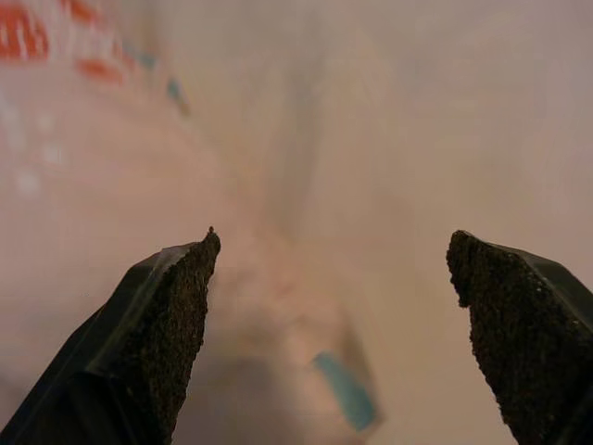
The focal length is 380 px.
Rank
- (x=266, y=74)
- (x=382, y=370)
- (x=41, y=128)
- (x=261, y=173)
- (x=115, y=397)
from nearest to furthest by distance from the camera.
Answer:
(x=115, y=397) → (x=41, y=128) → (x=382, y=370) → (x=261, y=173) → (x=266, y=74)

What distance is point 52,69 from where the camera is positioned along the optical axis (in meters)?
0.157

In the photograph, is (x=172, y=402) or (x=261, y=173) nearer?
(x=172, y=402)

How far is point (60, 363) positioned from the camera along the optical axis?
0.062 m

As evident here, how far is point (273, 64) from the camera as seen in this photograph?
0.314 metres

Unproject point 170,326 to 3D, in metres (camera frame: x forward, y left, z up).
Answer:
(0.076, 0.025, -0.022)

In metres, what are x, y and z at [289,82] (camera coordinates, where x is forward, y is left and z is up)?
(0.301, 0.004, 0.109)

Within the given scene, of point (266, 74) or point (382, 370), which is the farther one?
point (266, 74)

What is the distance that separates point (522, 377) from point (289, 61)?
0.294 m

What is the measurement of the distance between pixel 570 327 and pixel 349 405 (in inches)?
5.04

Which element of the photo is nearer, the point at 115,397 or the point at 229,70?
the point at 115,397

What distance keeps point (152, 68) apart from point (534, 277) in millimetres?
200

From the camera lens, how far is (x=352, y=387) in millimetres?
174

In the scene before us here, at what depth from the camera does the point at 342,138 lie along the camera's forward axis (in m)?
0.264

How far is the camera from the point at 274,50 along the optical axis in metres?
0.324

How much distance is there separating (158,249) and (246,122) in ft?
0.580

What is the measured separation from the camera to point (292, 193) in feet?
0.797

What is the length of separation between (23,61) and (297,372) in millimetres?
179

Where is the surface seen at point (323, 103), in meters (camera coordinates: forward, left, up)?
(0.284, -0.022, 0.087)

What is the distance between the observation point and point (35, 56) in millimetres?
161

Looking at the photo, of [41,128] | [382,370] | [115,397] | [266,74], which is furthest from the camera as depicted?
[266,74]

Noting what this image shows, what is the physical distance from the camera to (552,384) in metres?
0.065
